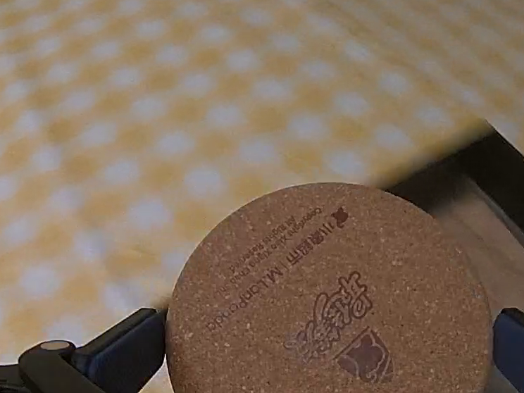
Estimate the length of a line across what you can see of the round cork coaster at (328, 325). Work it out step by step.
Physical size ~ 8.6 cm
Edge pixels: (167, 321), (490, 321)
Size in the image = 490 - 167 = 323 px
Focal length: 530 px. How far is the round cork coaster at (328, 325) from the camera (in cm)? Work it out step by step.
Depth = focal length * physical size / size in the image = 530 * 8.6 / 323 = 14.1 cm
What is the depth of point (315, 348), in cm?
12.9
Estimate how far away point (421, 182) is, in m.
0.273
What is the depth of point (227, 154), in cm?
32.6
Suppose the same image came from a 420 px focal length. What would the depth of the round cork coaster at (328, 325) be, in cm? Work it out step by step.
Depth = focal length * physical size / size in the image = 420 * 8.6 / 323 = 11.2 cm
